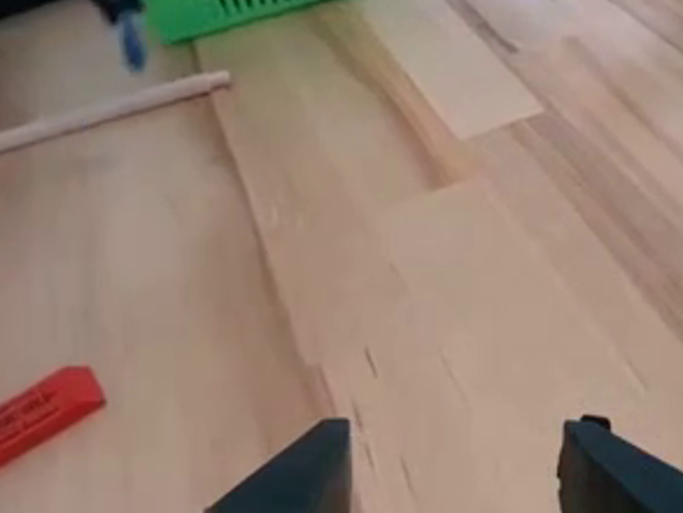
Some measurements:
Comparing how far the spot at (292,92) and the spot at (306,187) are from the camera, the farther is the spot at (292,92).
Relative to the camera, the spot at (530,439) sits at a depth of 21.4 cm.
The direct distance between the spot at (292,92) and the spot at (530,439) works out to 23.3 cm.
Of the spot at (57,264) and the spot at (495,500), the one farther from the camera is the spot at (57,264).
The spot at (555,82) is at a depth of 34.5 cm.
